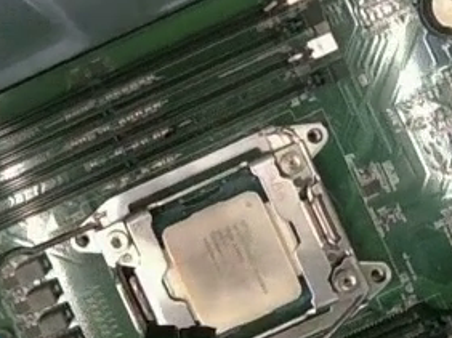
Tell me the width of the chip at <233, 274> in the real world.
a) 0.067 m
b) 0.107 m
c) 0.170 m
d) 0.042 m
d
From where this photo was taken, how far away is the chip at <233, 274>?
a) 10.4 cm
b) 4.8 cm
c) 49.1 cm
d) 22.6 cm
d
